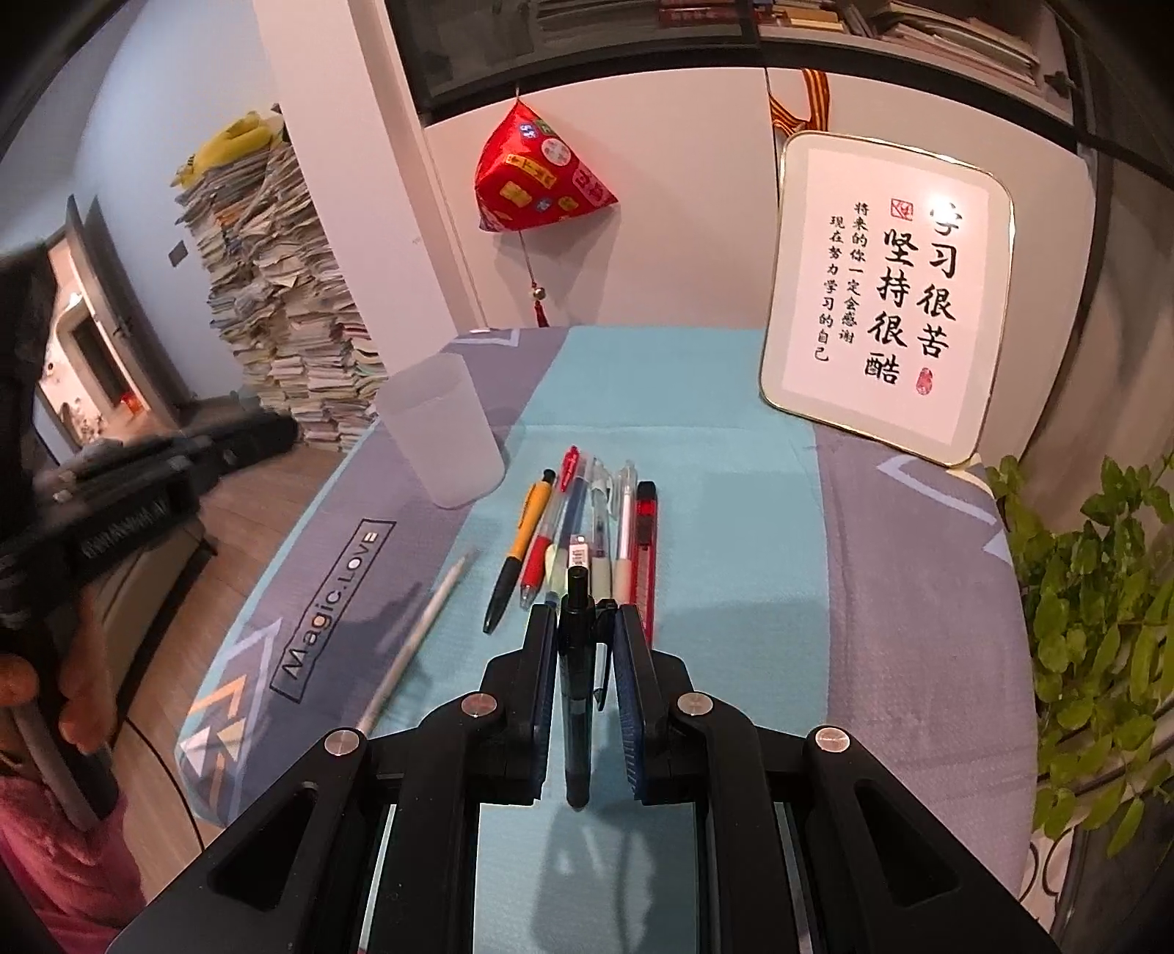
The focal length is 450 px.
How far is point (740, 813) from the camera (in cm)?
5.1
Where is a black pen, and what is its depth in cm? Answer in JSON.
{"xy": [577, 698], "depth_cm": 12.4}
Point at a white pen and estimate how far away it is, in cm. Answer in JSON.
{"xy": [419, 639], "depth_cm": 26.6}
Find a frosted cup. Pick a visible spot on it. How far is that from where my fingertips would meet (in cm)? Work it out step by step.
Where the fingertips would meet: pixel (587, 626), depth ≈ 12.9 cm
Frosted cup: pixel (445, 434), depth ≈ 29.5 cm
Forward = object depth − fingertip depth = 29.5 − 12.9 = 16.6 cm
Right of the fingertips ≈ -9.5 cm
Down from the fingertips ≈ -8.2 cm
Distance = √(forward² + right² + down²) = √(16.6² + (-9.5)² + (-8.2)²) = 20.8 cm
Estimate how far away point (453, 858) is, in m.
0.043
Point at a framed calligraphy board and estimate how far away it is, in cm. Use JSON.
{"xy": [888, 294], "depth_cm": 25.6}
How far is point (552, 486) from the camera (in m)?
0.335
